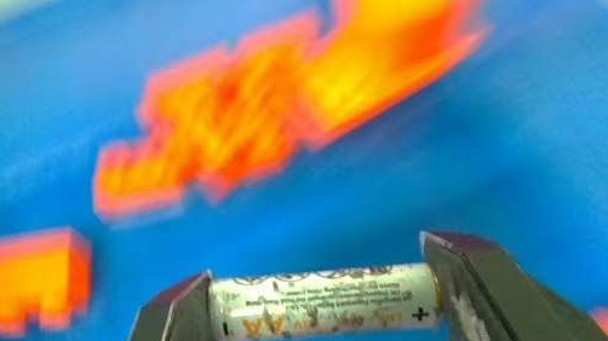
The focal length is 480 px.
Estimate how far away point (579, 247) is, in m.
0.147
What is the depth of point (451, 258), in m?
0.085
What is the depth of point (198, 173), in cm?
16.9
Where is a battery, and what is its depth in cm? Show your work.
Position in the image: (282, 306)
Edges: (211, 312), (437, 294)
Apparent size = sqrt((437 - 211)^2 + (312 - 294)^2) = 227 px
Real size: about 4.6 cm
Depth = focal length * real size / apparent size = 480 * 4.6 / 227 = 9.7 cm
